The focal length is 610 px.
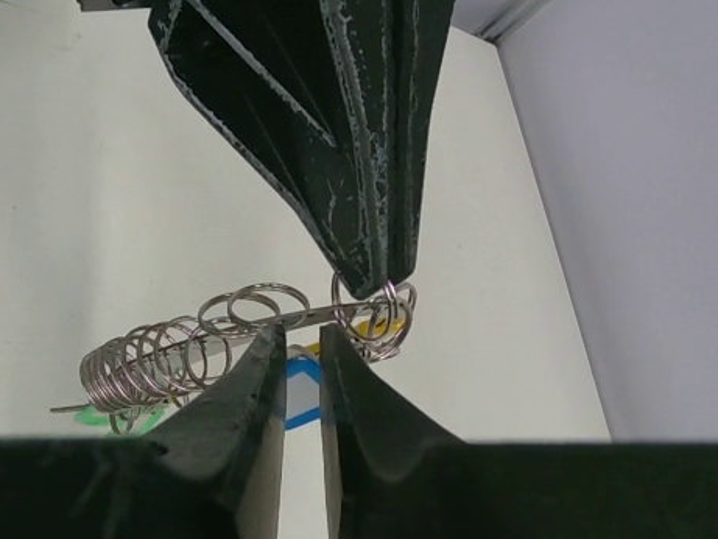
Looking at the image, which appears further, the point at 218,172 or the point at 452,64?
the point at 452,64

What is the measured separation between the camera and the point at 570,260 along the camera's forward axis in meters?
0.78

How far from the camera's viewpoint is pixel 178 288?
0.44 m

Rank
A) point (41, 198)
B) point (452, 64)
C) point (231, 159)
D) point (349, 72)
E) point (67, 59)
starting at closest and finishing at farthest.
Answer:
point (349, 72)
point (41, 198)
point (67, 59)
point (231, 159)
point (452, 64)

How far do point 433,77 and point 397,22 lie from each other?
0.01m

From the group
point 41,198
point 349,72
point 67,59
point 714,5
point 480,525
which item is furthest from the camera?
point 714,5

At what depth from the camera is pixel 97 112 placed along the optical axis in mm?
456

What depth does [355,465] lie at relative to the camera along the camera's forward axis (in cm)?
6.7

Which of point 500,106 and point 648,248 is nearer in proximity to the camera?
point 648,248

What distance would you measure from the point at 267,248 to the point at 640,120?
0.49 meters

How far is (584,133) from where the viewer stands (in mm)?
788

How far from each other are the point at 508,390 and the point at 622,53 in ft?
1.45

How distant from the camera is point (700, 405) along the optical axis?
2.124ft

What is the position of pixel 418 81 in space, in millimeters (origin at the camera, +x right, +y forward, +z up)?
(12, 128, 39)

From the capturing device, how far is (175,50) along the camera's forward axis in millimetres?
146

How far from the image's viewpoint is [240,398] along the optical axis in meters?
0.10

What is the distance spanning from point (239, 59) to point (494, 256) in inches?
22.48

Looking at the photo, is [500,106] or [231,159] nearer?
[231,159]

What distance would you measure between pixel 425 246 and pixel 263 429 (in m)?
0.55

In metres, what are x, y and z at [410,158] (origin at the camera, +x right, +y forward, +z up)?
(0.011, 0.134, 0.024)

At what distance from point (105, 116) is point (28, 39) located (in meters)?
0.08

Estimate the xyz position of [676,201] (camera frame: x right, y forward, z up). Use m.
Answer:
(0.346, 0.689, 0.074)

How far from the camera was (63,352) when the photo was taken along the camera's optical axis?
0.38 metres
